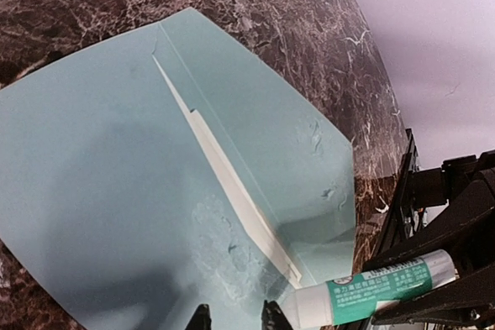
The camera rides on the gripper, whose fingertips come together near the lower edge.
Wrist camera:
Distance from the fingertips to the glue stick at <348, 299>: 5.5 cm.
